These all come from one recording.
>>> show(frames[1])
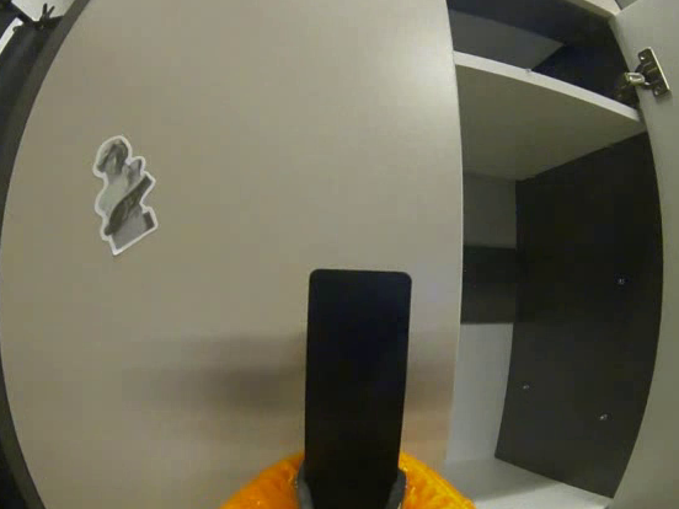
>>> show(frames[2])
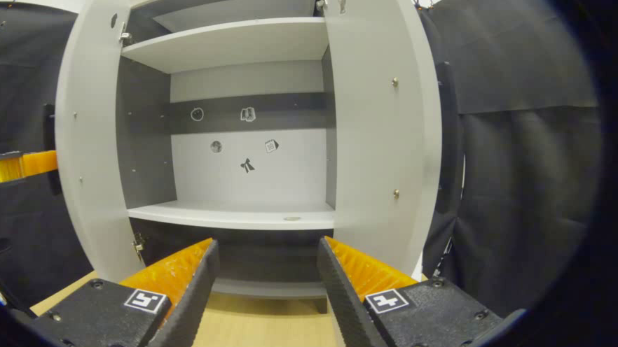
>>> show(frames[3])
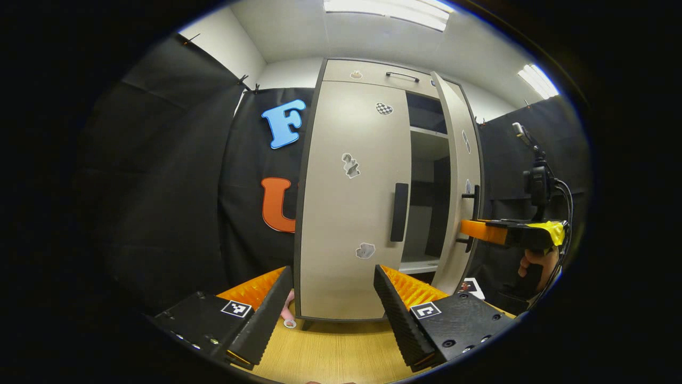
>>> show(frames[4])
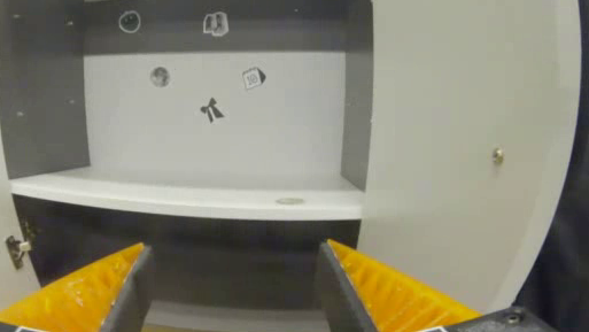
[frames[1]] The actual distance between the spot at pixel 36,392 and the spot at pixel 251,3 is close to 10.7 inches.
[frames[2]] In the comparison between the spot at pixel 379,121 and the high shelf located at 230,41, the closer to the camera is the spot at pixel 379,121.
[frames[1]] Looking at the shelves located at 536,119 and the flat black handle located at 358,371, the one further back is the shelves.
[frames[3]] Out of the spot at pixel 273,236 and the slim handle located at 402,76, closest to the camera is the slim handle located at 402,76.
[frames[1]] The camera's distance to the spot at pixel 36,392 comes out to 5.7 inches.
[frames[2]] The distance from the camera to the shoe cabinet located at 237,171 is 25.8 inches.
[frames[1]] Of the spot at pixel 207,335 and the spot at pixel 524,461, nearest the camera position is the spot at pixel 207,335.
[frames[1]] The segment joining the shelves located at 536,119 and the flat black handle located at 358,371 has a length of 12.0 inches.
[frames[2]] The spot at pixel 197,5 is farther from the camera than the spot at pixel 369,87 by 5.9 inches.
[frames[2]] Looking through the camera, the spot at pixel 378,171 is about 8.3 inches away.
